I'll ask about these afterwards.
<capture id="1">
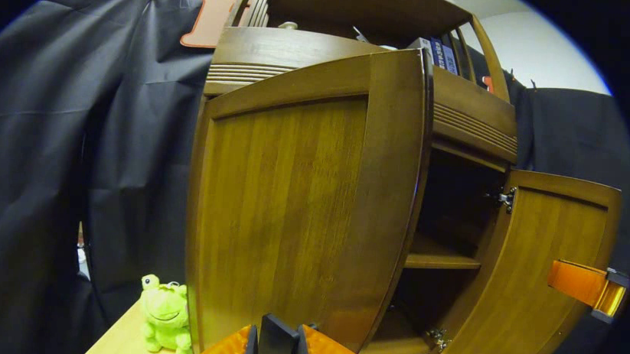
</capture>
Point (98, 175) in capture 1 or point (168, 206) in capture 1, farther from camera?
Point (168, 206) in capture 1
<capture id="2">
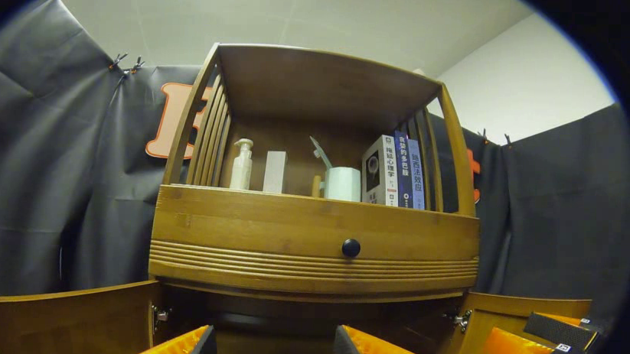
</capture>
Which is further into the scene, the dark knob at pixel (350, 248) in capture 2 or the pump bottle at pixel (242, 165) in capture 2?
The pump bottle
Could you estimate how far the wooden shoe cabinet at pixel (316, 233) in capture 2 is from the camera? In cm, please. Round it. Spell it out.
Thirty-two centimetres
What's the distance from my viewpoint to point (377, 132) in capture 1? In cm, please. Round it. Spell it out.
Twelve centimetres
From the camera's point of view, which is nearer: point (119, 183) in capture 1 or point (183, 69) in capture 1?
Point (119, 183) in capture 1
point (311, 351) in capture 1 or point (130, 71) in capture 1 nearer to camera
Point (311, 351) in capture 1
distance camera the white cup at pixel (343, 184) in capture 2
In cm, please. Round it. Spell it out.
Fifty-two centimetres
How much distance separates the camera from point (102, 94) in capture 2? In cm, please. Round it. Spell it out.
Fifty-six centimetres
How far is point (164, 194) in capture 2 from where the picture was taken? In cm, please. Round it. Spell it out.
Twenty-nine centimetres
